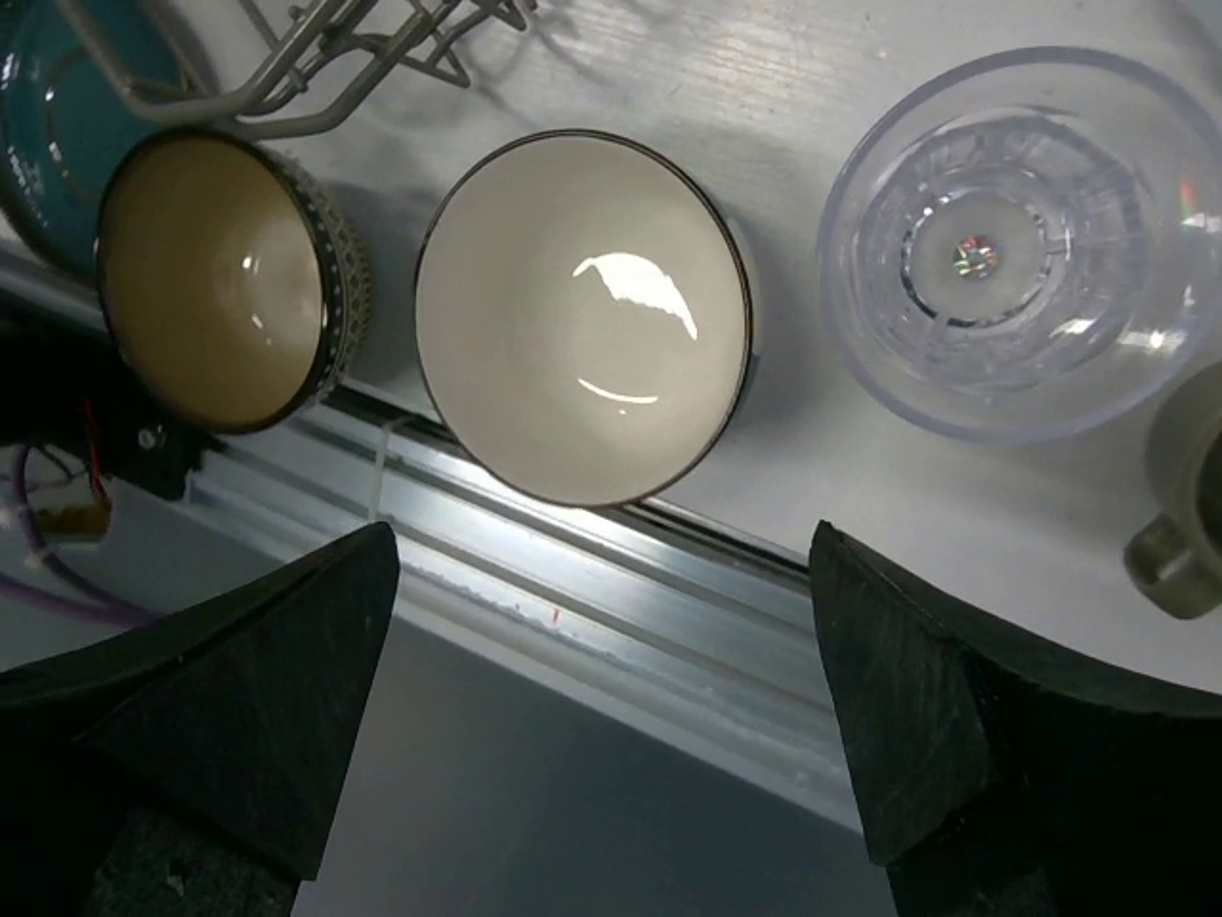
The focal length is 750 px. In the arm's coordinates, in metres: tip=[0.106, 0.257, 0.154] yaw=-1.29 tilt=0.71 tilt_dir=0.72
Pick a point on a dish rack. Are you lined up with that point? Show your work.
Dish rack: at (329, 29)
Spot straight below the gripper: (752, 414)
Gap right in the image ≈ -0.100 m
Gap up in the image ≈ 0.117 m
Image right, in the arm's axes = (cos(yaw), sin(yaw)) = (cos(-1.29), sin(-1.29)) = (0.277, -0.961)
Image up, in the arm's axes = (-sin(yaw), cos(yaw)) = (0.961, 0.277)
Move = gap right × image right + gap up × image up = -0.100 × (0.277, -0.961) + 0.117 × (0.961, 0.277) = (0.085, 0.129) m
New position = tip + move = (0.106, 0.257) + (0.085, 0.129) = (0.191, 0.386) m
Length of the move = √(0.085² + 0.129²) = 0.154 m
Lined up (within 0.02 m)? 0.154 ≥ 0.02, so no
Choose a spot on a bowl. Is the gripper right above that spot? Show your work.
Bowl: at (583, 300)
Spot straight below the gripper: (752, 414)
Gap right in the image ≈ -0.067 m
Gap up in the image ≈ 0.040 m
Image right, in the arm's axes = (cos(yaw), sin(yaw)) = (cos(-1.29), sin(-1.29)) = (0.277, -0.961)
Image up, in the arm's axes = (-sin(yaw), cos(yaw)) = (0.961, 0.277)
Move = gap right × image right + gap up × image up = -0.067 × (0.277, -0.961) + 0.040 × (0.961, 0.277) = (0.020, 0.075) m
New position = tip + move = (0.106, 0.257) + (0.020, 0.075) = (0.126, 0.332) m
Length of the move = √(0.020² + 0.075²) = 0.078 m
Lined up (within 0.02 m)? 0.078 ≥ 0.02, so no
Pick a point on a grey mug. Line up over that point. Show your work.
Grey mug: at (1173, 558)
Spot straight below the gripper: (752, 414)
Gap right in the image ≈ 0.132 m
Gap up in the image ≈ -0.030 m
Image right, in the arm's axes = (cos(yaw), sin(yaw)) = (cos(-1.29), sin(-1.29)) = (0.277, -0.961)
Image up, in the arm's axes = (-sin(yaw), cos(yaw)) = (0.961, 0.277)
Move = gap right × image right + gap up × image up = 0.132 × (0.277, -0.961) + (-0.030) × (0.961, 0.277) = (0.008, -0.135) m
New position = tip + move = (0.106, 0.257) + (0.008, -0.135) = (0.114, 0.122) m
Length of the move = √(0.008² + (-0.135)²) = 0.135 m
Lined up already (within 0.02 m)? 0.135 ≥ 0.02, so no
